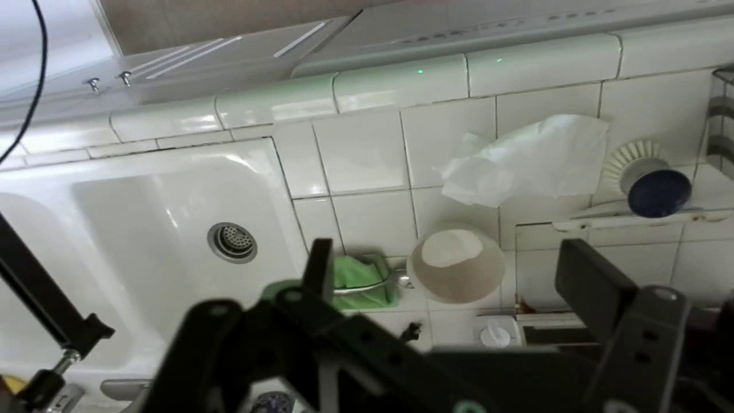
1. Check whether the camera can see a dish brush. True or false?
true
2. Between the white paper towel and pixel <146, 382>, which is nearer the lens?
the white paper towel
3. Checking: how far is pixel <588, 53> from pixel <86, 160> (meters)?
0.672 meters
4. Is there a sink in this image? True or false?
true
